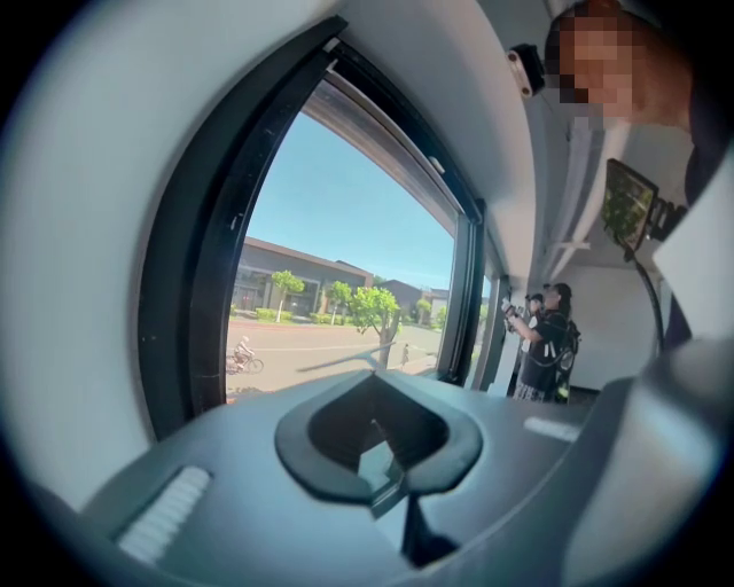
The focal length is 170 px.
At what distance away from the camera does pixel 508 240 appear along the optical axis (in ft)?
3.231

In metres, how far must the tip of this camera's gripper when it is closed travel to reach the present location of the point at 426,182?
0.657

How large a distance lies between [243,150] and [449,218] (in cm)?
76.4

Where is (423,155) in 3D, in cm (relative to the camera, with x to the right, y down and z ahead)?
(14.8, -36.9, 39.3)

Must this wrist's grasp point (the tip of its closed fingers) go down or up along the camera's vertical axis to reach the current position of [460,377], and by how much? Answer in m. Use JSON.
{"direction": "down", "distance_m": 0.318}

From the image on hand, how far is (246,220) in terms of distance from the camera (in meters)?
0.160

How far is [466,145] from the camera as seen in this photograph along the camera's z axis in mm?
445

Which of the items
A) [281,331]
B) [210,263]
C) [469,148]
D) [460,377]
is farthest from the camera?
[460,377]

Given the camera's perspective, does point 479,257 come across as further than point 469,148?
Yes

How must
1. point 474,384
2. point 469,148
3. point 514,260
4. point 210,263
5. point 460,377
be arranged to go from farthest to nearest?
1. point 474,384
2. point 514,260
3. point 460,377
4. point 469,148
5. point 210,263

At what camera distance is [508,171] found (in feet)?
1.582

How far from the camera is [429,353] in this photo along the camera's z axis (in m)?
0.669

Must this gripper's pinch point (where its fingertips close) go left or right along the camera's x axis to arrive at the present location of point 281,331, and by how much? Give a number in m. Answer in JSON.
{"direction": "left", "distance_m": 0.175}

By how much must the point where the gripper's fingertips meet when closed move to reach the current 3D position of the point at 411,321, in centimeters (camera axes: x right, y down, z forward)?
(13.1, 5.3, 45.6)

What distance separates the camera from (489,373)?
1939 millimetres

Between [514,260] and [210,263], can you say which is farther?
[514,260]

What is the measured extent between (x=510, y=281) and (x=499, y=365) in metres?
1.304

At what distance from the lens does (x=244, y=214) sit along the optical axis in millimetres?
155

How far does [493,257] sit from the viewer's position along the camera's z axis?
1248 millimetres

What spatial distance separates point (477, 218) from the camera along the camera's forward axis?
65.5 cm

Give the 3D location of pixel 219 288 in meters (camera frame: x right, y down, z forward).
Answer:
(-0.155, -0.002, 0.147)

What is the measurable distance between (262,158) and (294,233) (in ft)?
0.532

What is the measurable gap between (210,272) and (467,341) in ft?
2.606

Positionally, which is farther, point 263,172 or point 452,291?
point 452,291

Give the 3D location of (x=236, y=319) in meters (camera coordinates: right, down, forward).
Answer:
(-0.223, 0.050, 0.249)

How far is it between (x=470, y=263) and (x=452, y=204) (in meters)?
0.272

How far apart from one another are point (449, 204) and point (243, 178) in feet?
2.490
